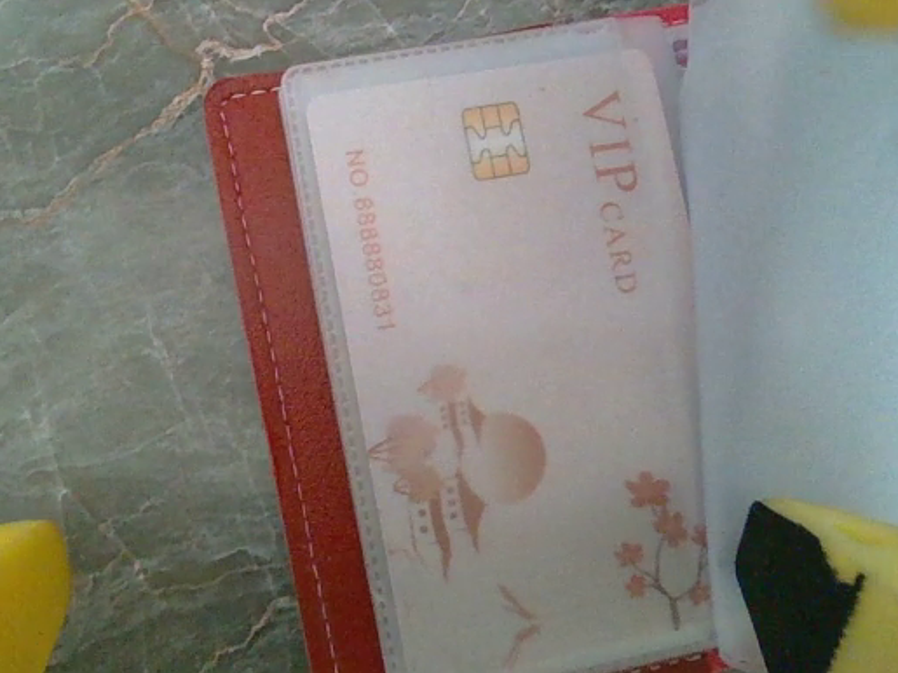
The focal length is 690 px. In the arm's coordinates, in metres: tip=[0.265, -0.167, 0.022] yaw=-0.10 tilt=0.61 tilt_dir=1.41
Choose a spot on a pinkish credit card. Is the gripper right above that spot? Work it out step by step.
Pinkish credit card: at (523, 370)
Spot straight below the gripper: (399, 521)
Gap right in the image ≈ 0.020 m
Gap up in the image ≈ 0.023 m
Image right, in the arm's axes = (cos(yaw), sin(yaw)) = (cos(-0.10), sin(-0.10)) = (0.995, -0.100)
Image up, in the arm's axes = (-sin(yaw), cos(yaw)) = (0.100, 0.995)
Move = gap right × image right + gap up × image up = 0.020 × (0.995, -0.100) + 0.023 × (0.100, 0.995) = (0.022, 0.021) m
Target = tip + move = (0.265, -0.167) + (0.022, 0.021) = (0.287, -0.146) m
Distance to move = √(0.022² + 0.021²) = 0.030 m
Lined up (within 0.02 m)? 0.030 ≥ 0.02, so no
